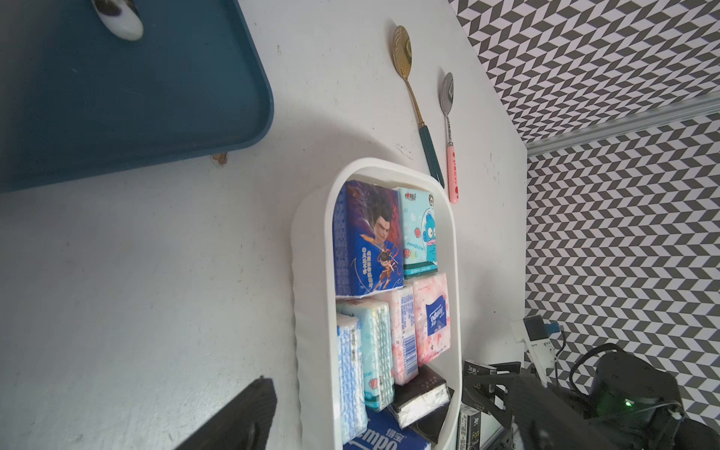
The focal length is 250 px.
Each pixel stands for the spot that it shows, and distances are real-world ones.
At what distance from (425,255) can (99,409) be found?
0.760 ft

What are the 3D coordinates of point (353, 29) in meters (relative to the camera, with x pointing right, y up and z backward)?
(-0.024, 0.200, -0.258)

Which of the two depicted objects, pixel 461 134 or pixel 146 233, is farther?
pixel 461 134

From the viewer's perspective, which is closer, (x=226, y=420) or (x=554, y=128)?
(x=226, y=420)

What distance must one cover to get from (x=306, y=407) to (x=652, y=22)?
0.76m

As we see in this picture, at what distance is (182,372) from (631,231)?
3.030 ft

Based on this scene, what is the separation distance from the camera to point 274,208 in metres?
0.19

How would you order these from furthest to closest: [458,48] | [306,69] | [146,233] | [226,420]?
[458,48] > [306,69] > [146,233] > [226,420]

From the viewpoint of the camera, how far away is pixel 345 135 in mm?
248

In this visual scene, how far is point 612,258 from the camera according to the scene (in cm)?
66.7

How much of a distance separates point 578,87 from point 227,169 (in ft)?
2.51

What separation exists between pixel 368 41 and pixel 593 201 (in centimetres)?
75.2

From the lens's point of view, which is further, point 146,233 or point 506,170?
point 506,170

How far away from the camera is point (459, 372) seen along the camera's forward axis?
281mm

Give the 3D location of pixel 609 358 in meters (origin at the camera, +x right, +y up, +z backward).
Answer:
(0.275, -0.134, -0.298)

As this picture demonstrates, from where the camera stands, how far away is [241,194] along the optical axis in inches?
6.93

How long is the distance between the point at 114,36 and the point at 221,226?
0.337 ft

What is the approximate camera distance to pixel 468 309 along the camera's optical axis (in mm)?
449

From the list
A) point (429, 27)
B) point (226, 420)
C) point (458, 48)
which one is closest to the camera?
point (226, 420)

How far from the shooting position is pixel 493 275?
21.14 inches

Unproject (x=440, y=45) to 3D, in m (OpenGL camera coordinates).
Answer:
(0.098, 0.280, -0.392)

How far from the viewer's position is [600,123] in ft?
2.28

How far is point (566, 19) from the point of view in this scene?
0.45m
